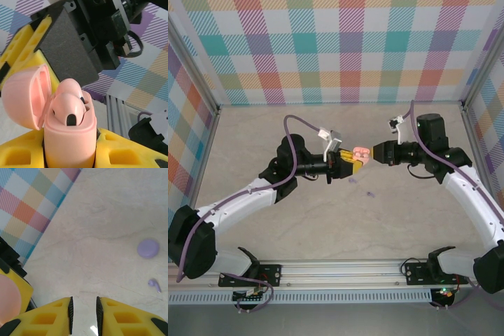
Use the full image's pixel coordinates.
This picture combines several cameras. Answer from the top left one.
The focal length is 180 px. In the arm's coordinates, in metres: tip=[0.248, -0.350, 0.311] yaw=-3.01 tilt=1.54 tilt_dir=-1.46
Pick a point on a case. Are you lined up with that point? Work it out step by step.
Case: at (69, 142)
Spot straight below the gripper: (70, 140)
Gap right in the image ≈ -0.010 m
Gap up in the image ≈ -0.023 m
Image right, in the arm's axes = (cos(yaw), sin(yaw)) = (cos(-3.01), sin(-3.01)) = (-0.991, -0.131)
Image up, in the arm's axes = (-sin(yaw), cos(yaw)) = (0.131, -0.991)
Move = gap right · image right + gap up · image up = -0.010 · (-0.991, -0.131) + (-0.023) · (0.131, -0.991) = (0.007, 0.024) m
New position = tip + move = (0.248, -0.350) + (0.007, 0.024) = (0.255, -0.326) m
Length of the move = √(0.007² + 0.024²) = 0.025 m
Lined up (within 0.02 m)? 0.025 ≥ 0.02, so no
